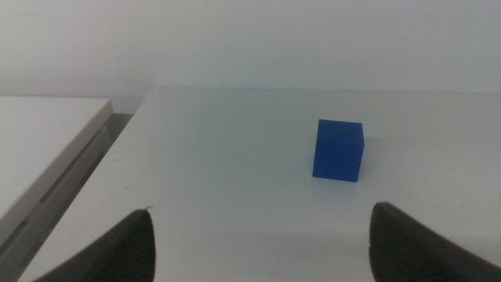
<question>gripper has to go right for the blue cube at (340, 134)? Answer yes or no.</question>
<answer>yes</answer>
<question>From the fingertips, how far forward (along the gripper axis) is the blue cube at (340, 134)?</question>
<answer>268 mm</answer>
